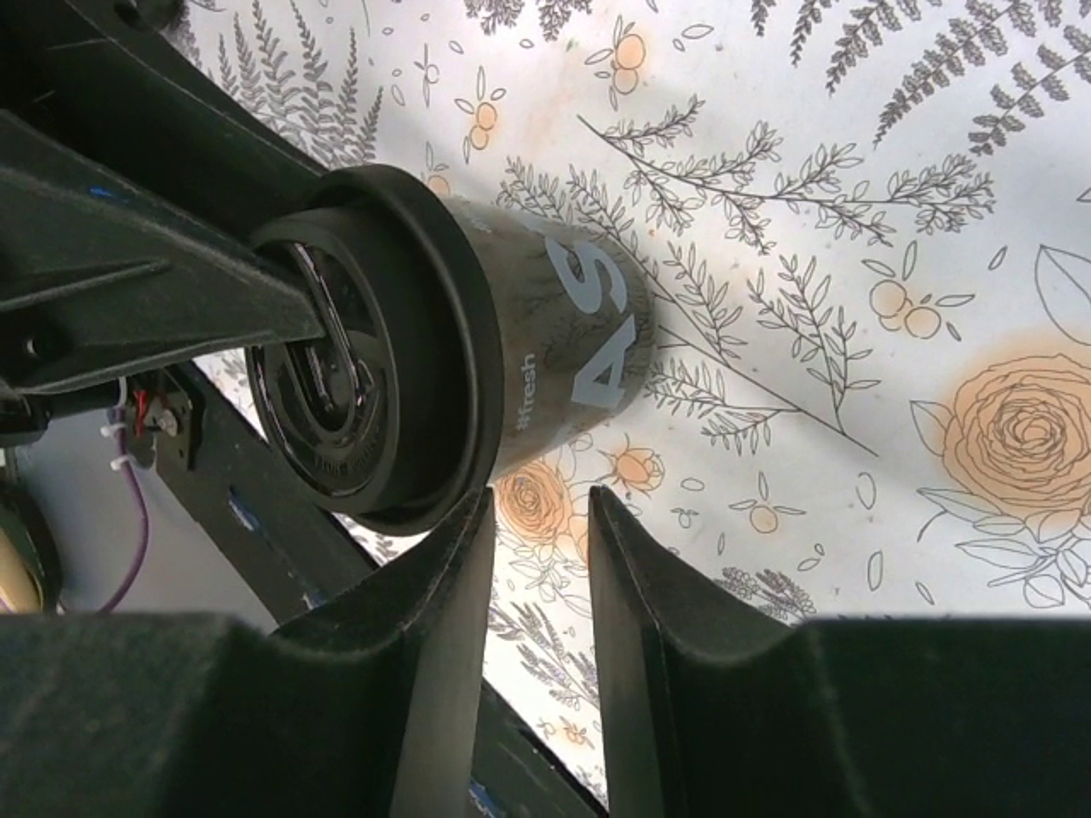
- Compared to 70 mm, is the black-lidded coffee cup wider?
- Yes.
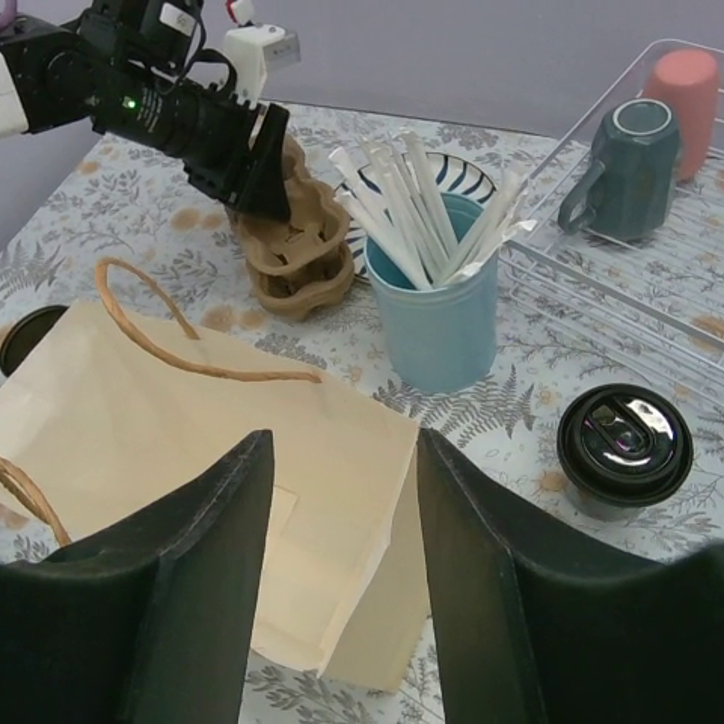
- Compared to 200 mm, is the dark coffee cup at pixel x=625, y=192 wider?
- No.
